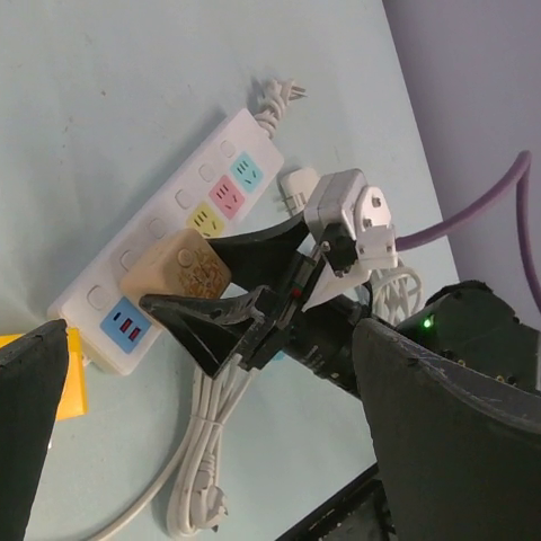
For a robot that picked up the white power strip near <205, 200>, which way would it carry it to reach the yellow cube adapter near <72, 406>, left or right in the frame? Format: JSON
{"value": "left"}
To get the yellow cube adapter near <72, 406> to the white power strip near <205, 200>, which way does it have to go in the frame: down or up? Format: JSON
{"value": "up"}
